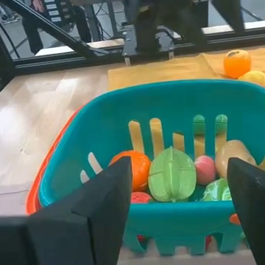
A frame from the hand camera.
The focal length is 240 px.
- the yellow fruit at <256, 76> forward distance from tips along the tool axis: 31.5 centimetres
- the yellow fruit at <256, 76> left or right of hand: right
